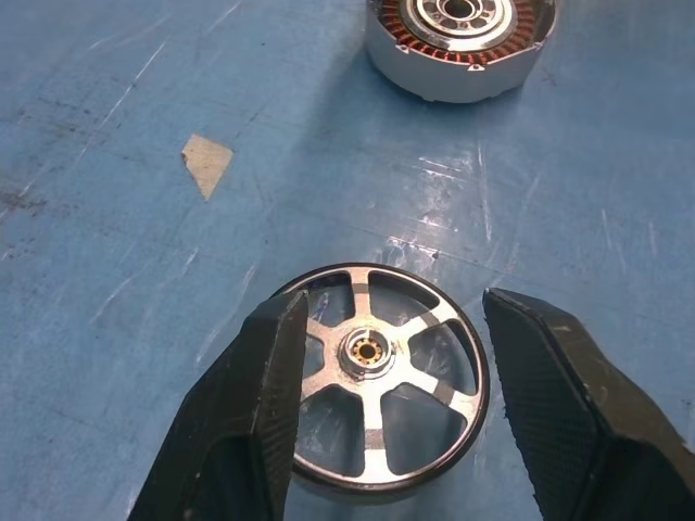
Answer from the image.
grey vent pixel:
Grey vent not visible.
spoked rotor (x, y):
column 379, row 389
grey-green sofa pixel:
Can't see any grey-green sofa.
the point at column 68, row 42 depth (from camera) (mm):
233
